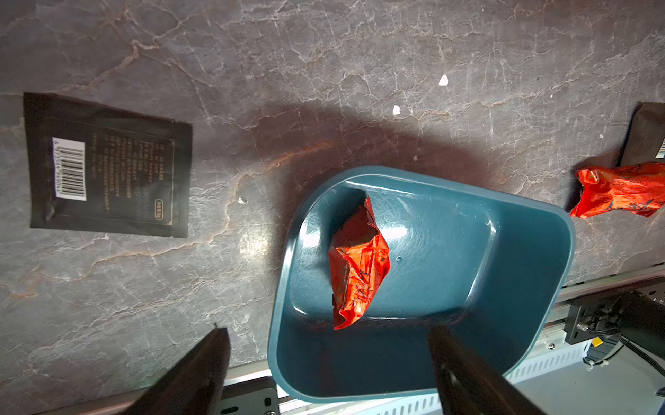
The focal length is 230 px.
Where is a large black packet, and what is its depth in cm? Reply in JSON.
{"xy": [109, 159], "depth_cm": 15.6}
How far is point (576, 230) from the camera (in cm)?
29.5
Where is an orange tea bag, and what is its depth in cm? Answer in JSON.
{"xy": [358, 247], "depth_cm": 17.7}
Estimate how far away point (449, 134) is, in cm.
21.4
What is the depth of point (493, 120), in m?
0.22
